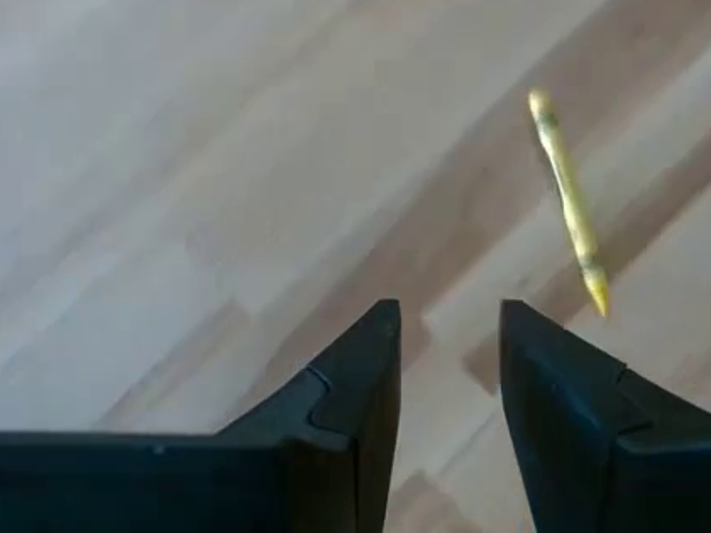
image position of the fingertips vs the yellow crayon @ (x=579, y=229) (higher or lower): Lower.
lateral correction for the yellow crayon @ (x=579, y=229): Right 6.1 centimeters.
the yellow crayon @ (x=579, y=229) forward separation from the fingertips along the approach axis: 11.6 centimeters.
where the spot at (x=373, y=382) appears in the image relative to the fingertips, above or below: Below.
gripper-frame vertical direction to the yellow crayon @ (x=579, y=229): Down.
